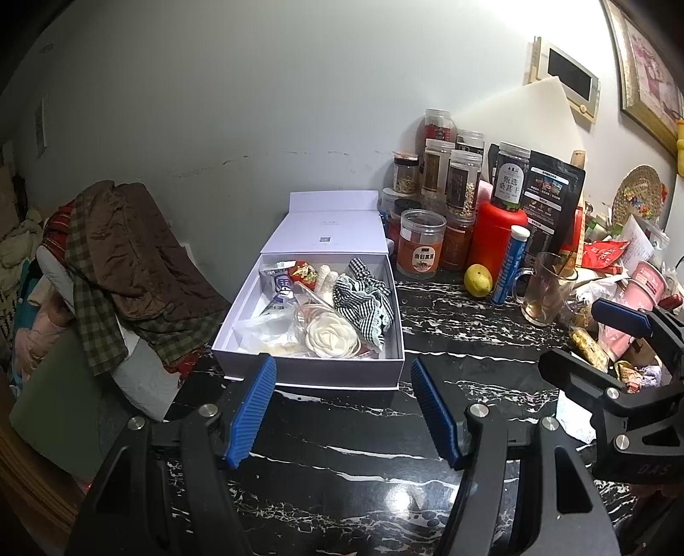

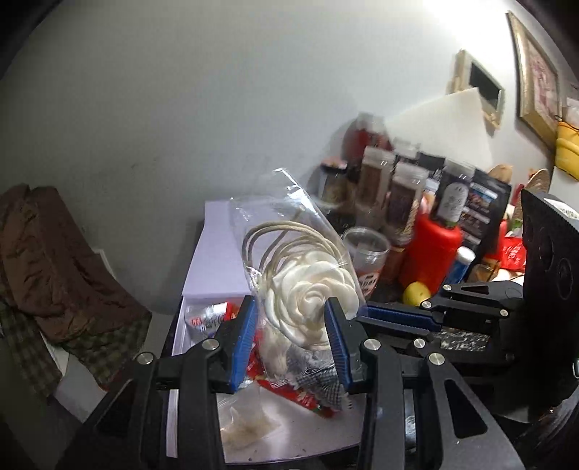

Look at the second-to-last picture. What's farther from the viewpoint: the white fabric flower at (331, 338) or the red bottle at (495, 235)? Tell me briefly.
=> The red bottle.
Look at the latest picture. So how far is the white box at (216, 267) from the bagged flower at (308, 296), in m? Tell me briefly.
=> Estimated: 0.260 meters.
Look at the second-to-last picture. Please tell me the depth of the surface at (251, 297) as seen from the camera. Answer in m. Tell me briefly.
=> 0.399 meters from the camera.
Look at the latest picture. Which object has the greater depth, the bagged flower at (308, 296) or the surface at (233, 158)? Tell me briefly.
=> The farther one is the surface at (233, 158).
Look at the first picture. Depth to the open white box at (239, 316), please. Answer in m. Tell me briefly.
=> It's about 0.355 meters away.
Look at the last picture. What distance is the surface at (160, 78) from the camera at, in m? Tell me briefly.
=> Approximately 0.332 meters.
